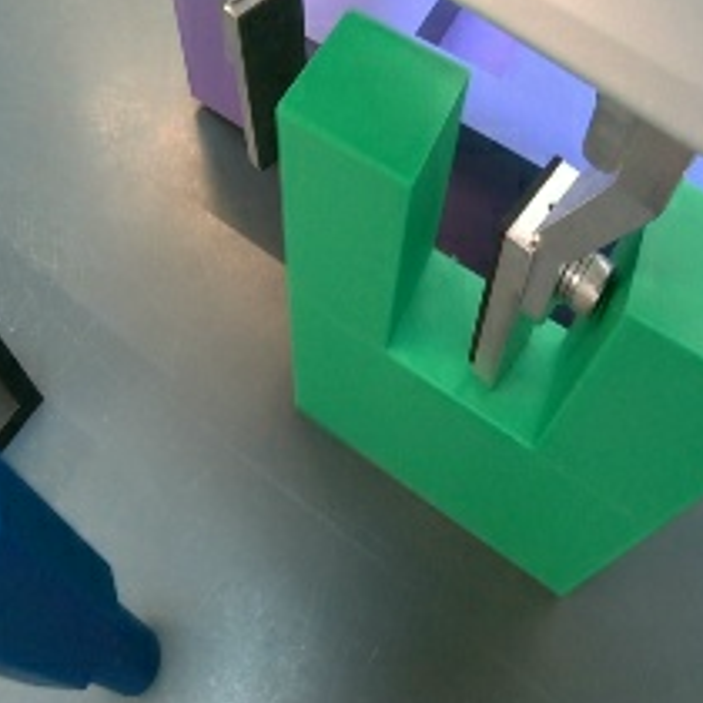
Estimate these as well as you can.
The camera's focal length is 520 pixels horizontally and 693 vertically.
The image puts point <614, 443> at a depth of 111 mm.
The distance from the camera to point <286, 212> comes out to 124 mm.
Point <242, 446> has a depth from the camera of 180 mm.
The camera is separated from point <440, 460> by 154 mm.
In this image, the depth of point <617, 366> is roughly 97 mm.
